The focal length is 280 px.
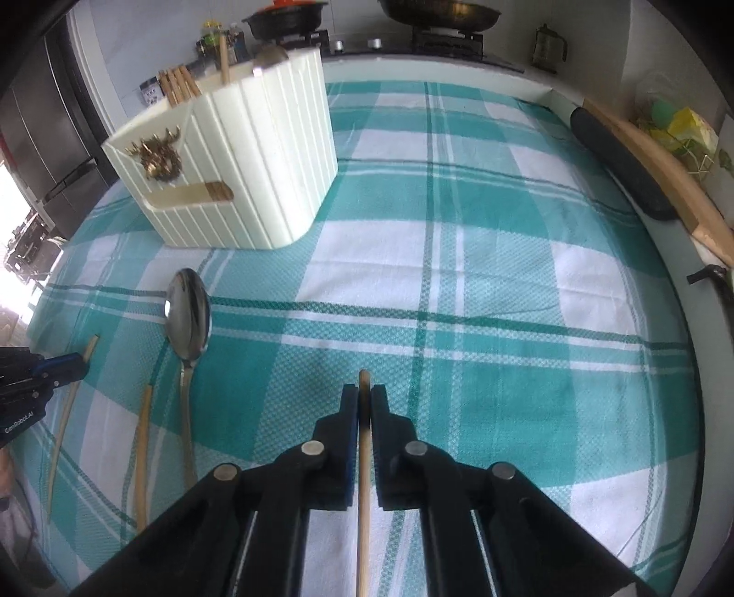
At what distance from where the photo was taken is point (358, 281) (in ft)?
0.589

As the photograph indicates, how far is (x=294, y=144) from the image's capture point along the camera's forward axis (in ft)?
0.493

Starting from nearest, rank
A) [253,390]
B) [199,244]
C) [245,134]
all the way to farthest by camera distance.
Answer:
[245,134] < [253,390] < [199,244]

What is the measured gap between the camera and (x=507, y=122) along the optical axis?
30.3 cm

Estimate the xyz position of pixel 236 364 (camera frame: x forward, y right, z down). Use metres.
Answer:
(0.158, -0.076, 0.028)

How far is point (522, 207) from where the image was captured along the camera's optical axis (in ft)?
0.673

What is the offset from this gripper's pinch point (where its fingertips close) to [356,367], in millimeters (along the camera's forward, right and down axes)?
(24, -4, -9)

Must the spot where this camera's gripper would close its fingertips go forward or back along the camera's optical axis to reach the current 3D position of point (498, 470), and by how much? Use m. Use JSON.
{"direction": "back", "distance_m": 0.070}

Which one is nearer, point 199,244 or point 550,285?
point 550,285

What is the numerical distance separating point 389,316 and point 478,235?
0.315ft

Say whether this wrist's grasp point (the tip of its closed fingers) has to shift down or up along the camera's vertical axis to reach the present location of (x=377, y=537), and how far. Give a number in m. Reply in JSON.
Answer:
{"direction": "down", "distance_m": 0.071}

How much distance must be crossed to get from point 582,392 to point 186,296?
25.9 cm

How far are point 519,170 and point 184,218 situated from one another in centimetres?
32.0

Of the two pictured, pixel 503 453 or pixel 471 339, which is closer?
pixel 503 453

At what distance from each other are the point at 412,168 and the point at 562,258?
0.517ft

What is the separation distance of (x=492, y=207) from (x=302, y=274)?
0.536 feet

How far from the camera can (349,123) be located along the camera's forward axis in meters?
0.304

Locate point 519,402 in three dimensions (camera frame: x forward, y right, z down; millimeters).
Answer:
(133, 86, 46)

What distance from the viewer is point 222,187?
14.8 centimetres

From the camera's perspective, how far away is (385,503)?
2.37 inches

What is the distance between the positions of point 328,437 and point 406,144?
0.974ft

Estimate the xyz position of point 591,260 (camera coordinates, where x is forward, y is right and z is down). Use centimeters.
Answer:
(17.4, 19.0, -4.8)

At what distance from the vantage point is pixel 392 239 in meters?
0.194

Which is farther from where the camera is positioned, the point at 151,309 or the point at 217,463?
the point at 151,309

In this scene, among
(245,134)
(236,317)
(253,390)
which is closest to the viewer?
(245,134)

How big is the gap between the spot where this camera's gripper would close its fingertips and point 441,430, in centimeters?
4.4

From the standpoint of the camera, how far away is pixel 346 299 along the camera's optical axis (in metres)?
0.174
